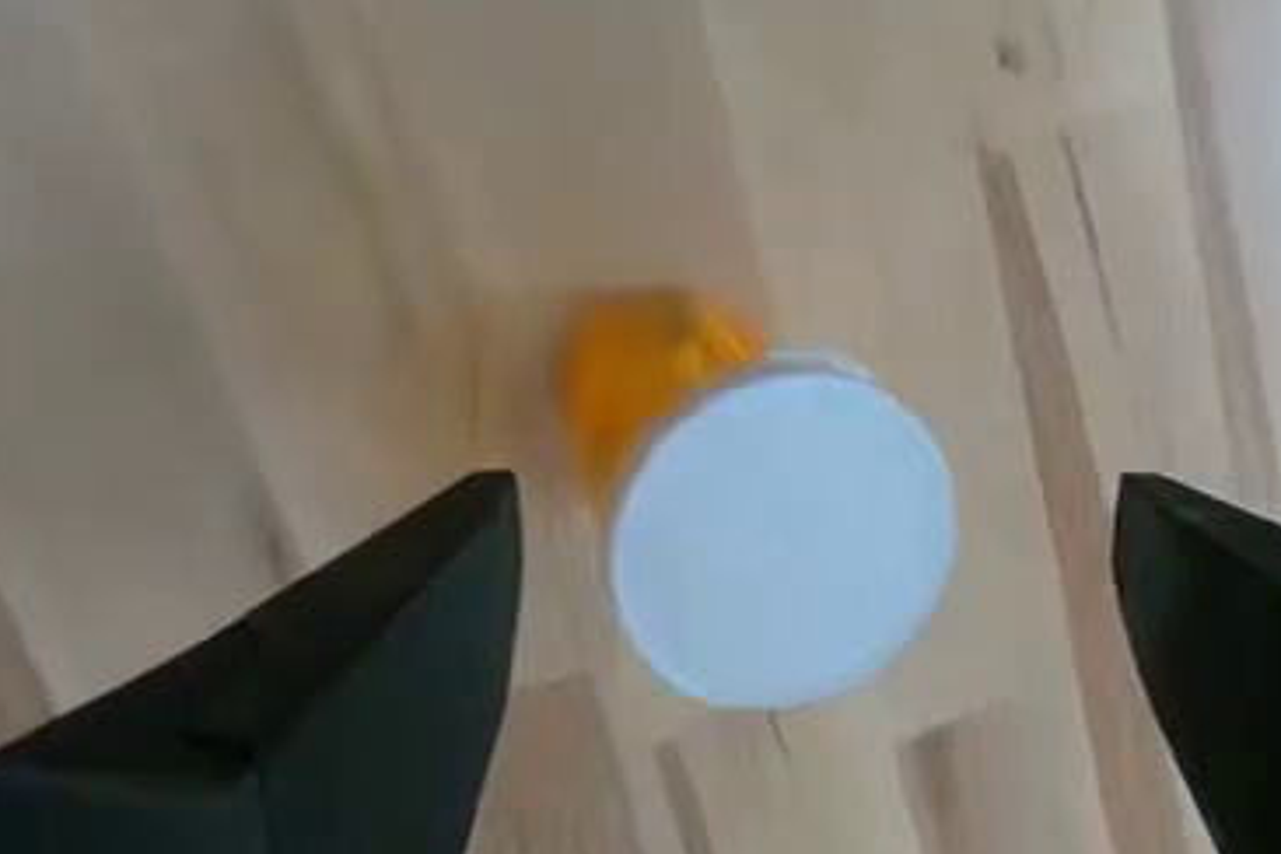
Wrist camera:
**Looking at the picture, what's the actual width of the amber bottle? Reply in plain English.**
The true width of the amber bottle is 41 mm.

